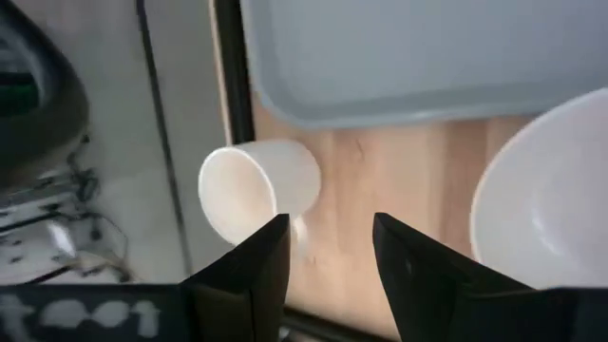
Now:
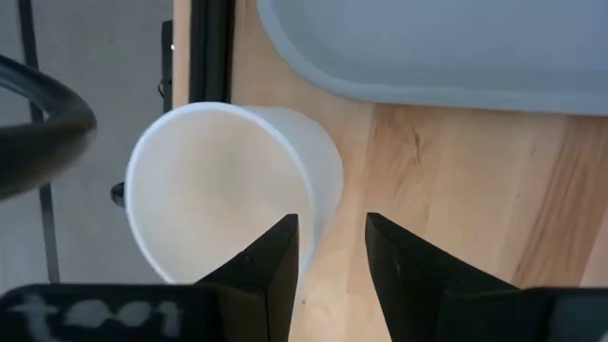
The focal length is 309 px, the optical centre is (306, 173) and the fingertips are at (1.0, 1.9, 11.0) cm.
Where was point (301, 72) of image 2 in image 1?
[283, 120]
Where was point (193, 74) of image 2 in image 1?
[231, 127]
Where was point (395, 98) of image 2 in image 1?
[341, 125]
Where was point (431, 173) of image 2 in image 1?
[373, 168]
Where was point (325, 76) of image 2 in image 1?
[295, 121]
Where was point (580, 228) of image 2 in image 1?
[471, 194]
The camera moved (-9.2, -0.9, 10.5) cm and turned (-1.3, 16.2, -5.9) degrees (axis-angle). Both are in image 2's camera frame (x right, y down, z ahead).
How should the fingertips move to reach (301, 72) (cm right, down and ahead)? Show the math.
Match in image 1: (283, 120)
Lens distortion: small
Without the rotation = (283, 120) rotated by (1.3, -16.2, 5.9) degrees = (197, 102)
Parallax in x = 197 - 301 = -104 px
Pixels from centre = 197 - 306 = -109 px
Depth = (focal length × move right - pixels from centre × move ahead) / parallax = (309 × (-9.2) - (-109) × 10.5) / (-104) = (-2842.8 - (-1144.5)) / (-104) = -1698.3 / (-104) = 16.3 cm
Right of the camera = (x - centre x) × depth / focal length = (301 - 306) × 16.3 / 309 = -0.3 cm
Down from the camera = (y - centre y) × depth / focal length = (72 - 173) × 16.3 / 309 = -5.3 cm
Offset = (right, down, depth) - fingertips = (-0.3, -5.3, 16.3) - (1.0, 1.9, 11.0) = (-1.3, -7.2, 5.3) cm
Would the fingertips close on that exact spot? no
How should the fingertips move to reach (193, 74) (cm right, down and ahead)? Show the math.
Match in image 1: (231, 127)
Lens distortion: small
Without the rotation = (231, 127) rotated by (1.3, -16.2, 5.9) degrees = (135, 101)
Parallax in x = 135 - 193 = -58 px
Pixels from centre = 135 - 306 = -171 px
Depth = (focal length × move right - pixels from centre × move ahead) / parallax = (309 × (-9.2) - (-171) × 10.5) / (-58) = (-2842.8 - (-1795.5)) / (-58) = -1047.3 / (-58) = 18.1 cm
Right of the camera = (x - centre x) × depth / focal length = (193 - 306) × 18.1 / 309 = -6.6 cm
Down from the camera = (y - centre y) × depth / focal length = (74 - 173) × 18.1 / 309 = -5.8 cm
Offset = (right, down, depth) - fingertips = (-6.6, -5.8, 18.1) - (1.0, 1.9, 11.0) = (-7.6, -7.7, 7.1) cm
Would the fingertips close on that exact spot? no
